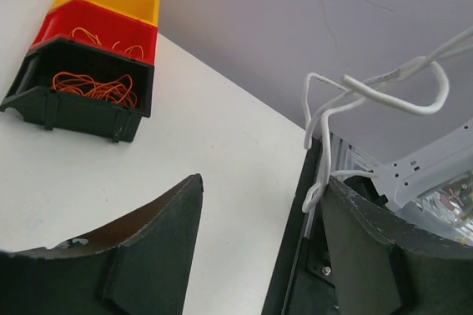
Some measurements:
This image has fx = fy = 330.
Input: how far the black bin at pixel <43, 106> from gripper fingers
a) 21 centimeters
b) 41 centimeters
c) 80 centimeters
d) 156 centimeters
Output: b
